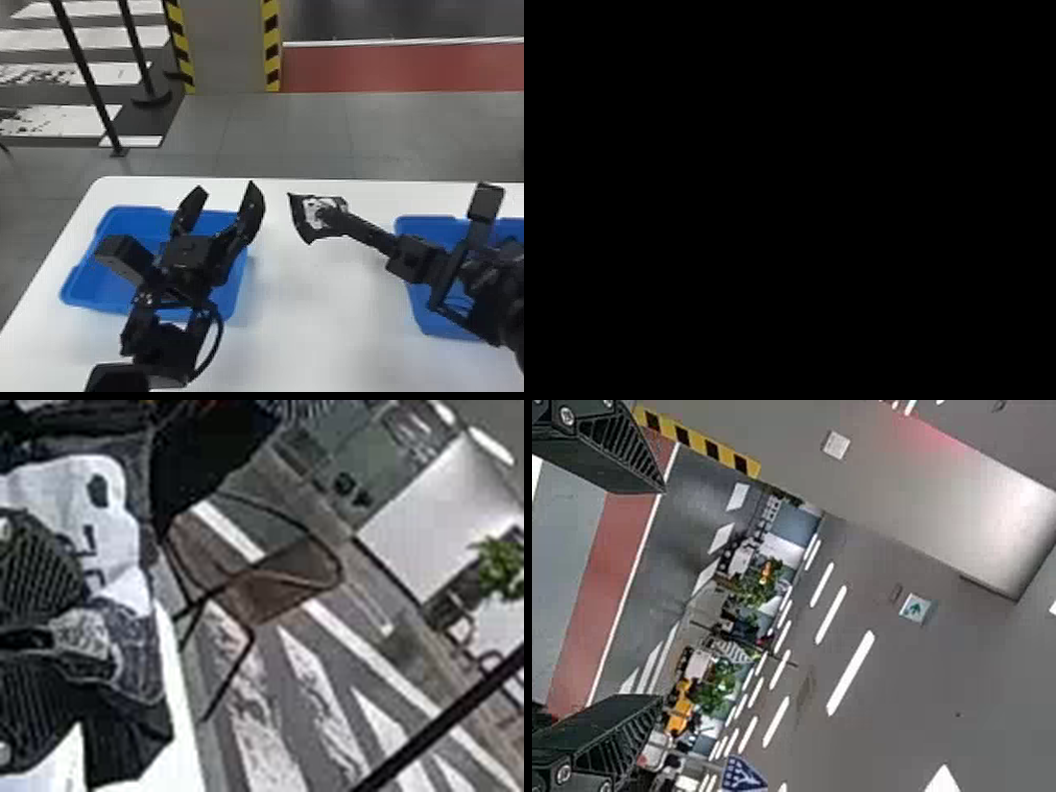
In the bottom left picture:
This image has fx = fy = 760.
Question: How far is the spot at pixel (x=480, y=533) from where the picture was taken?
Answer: 594.1 cm

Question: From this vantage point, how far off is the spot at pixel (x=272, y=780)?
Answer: 284.5 cm

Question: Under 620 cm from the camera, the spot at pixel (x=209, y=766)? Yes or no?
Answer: Yes

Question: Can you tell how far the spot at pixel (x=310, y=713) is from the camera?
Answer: 381.1 cm

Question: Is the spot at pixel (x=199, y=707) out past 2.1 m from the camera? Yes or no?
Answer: Yes

